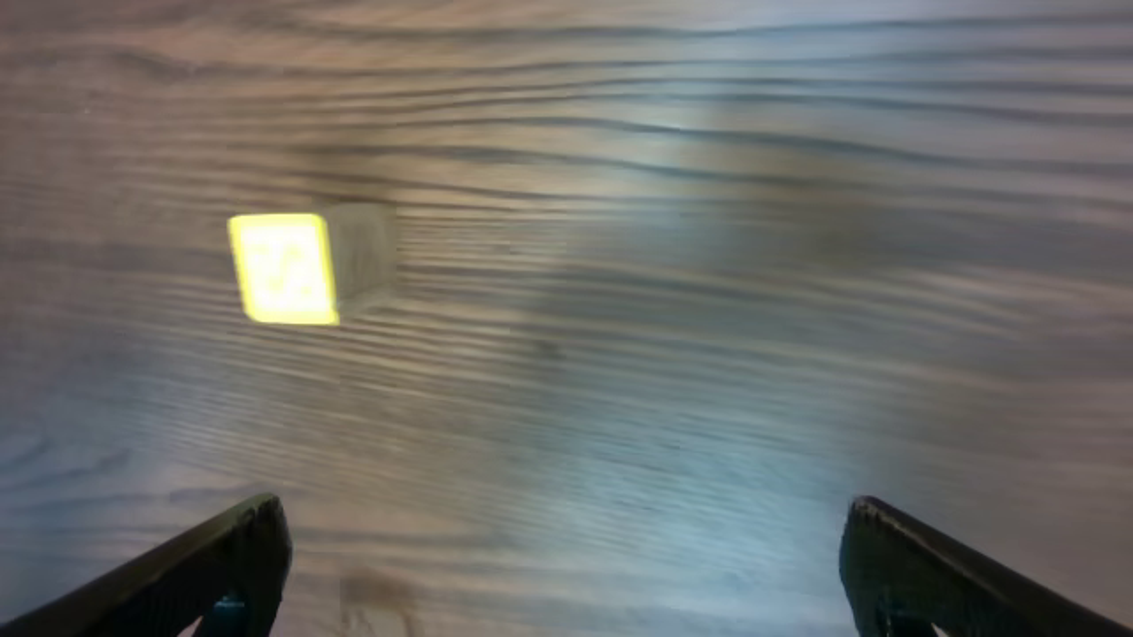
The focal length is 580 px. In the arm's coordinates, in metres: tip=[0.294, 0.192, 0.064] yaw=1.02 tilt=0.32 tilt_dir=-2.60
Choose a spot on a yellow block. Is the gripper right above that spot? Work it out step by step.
Yellow block: at (280, 241)
Where the gripper would land: (636, 371)
Offset right in the image ≈ -0.091 m
Offset up in the image ≈ 0.037 m
Image right, in the arm's axes = (cos(yaw), sin(yaw)) = (cos(1.02), sin(1.02)) = (0.523, 0.852)
Image up, in the arm's axes = (-sin(yaw), cos(yaw)) = (-0.852, 0.523)
Move = offset right · image right + offset up · image up = -0.091 · (0.523, 0.852) + 0.037 · (-0.852, 0.523) = (-0.079, -0.058) m
Goal = tip + move = (0.294, 0.192) + (-0.079, -0.058) = (0.215, 0.134) m
Length of the move = √((-0.079)² + (-0.058)²) = 0.098 m
Lined up (within 0.02 m)? 0.098 ≥ 0.02, so no
